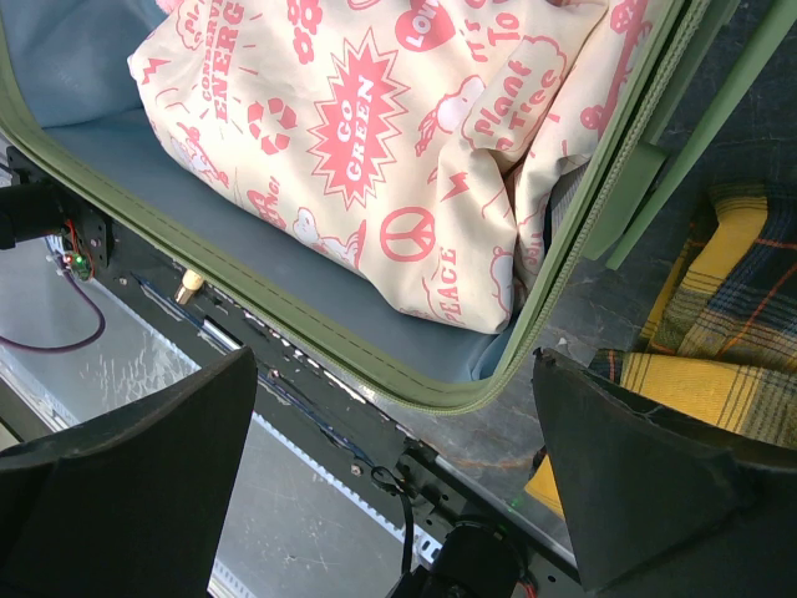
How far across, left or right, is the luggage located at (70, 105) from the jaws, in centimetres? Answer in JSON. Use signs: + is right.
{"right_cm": -24.8}

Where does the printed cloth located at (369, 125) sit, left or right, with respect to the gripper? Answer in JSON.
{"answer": "left"}

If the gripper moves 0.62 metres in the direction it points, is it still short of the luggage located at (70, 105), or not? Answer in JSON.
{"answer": false}

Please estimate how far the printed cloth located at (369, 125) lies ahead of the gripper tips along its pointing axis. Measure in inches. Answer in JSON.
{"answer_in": 5.2}

